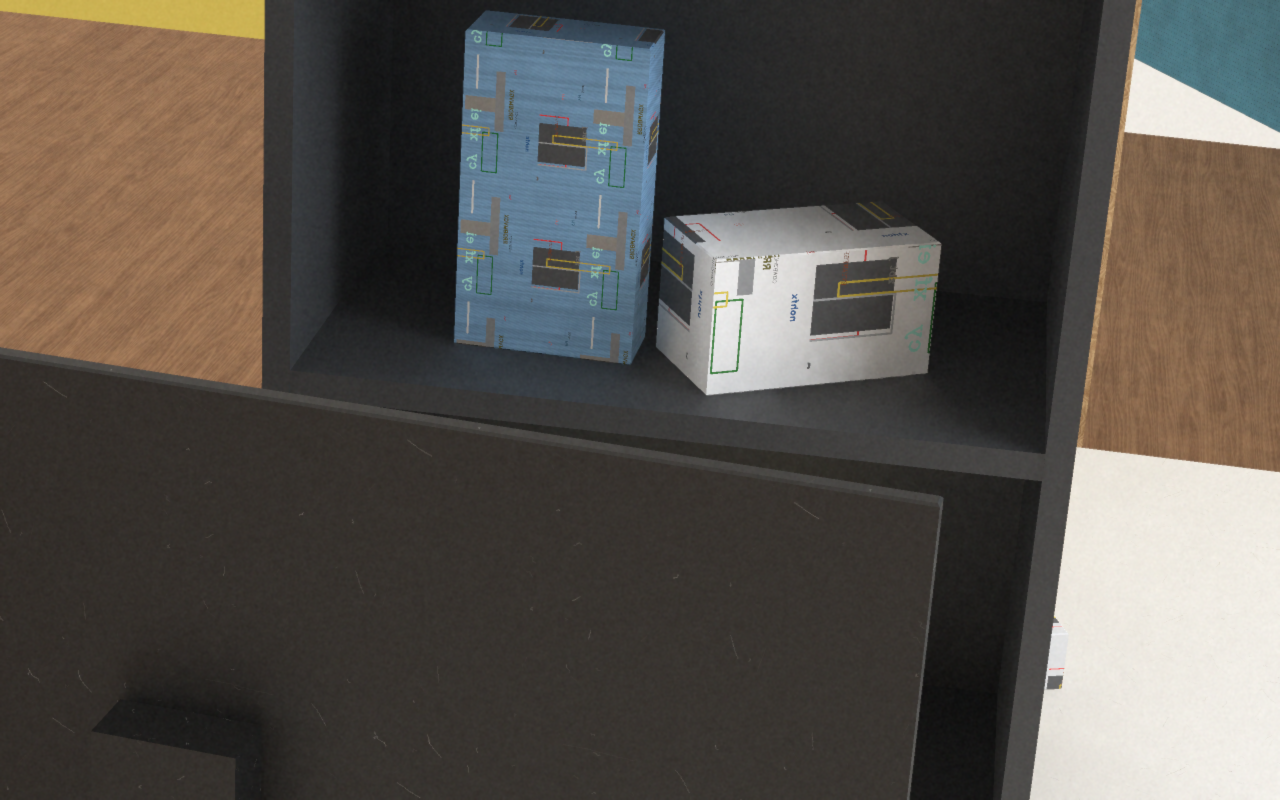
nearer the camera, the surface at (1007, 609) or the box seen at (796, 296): box seen at (796, 296)
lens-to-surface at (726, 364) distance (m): 1.35
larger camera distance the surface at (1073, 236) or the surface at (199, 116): surface at (199, 116)
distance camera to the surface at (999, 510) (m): 1.55
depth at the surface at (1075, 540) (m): 1.83
